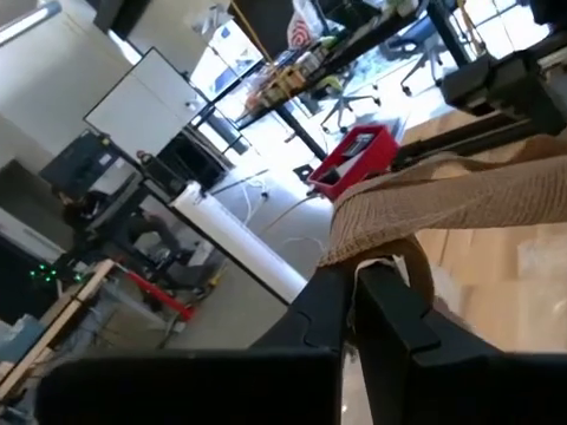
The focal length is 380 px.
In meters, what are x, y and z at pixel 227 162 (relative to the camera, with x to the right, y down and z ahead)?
(-0.687, -0.620, 4.796)

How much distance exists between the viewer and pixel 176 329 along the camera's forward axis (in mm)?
3281

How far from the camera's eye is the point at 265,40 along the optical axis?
138.92 inches

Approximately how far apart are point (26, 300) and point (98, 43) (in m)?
2.642

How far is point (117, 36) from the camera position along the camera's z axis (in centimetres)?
423.6

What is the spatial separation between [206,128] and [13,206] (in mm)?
2149

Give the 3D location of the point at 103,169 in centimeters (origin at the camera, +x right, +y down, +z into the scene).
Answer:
(-149.1, -35.7, 326.8)

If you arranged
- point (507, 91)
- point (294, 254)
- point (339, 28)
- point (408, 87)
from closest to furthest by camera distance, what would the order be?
point (507, 91) < point (339, 28) < point (294, 254) < point (408, 87)

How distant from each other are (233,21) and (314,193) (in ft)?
5.779

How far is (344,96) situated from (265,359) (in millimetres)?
3704

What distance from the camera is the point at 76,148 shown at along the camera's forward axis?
3.085 meters

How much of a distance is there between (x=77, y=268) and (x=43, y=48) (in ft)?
7.547

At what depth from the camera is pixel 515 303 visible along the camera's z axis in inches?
17.06

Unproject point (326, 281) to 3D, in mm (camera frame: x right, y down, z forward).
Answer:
(10, 16, 90)

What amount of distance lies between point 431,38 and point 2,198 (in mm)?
4366

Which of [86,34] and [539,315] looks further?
[86,34]

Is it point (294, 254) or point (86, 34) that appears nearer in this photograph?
point (294, 254)

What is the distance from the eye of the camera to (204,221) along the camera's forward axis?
171.2cm

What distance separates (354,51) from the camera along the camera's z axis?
80.57 inches

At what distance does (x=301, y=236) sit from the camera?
9.486ft

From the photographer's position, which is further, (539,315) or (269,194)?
(269,194)

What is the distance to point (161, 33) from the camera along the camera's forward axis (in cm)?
399.8

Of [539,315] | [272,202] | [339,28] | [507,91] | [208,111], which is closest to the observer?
[507,91]
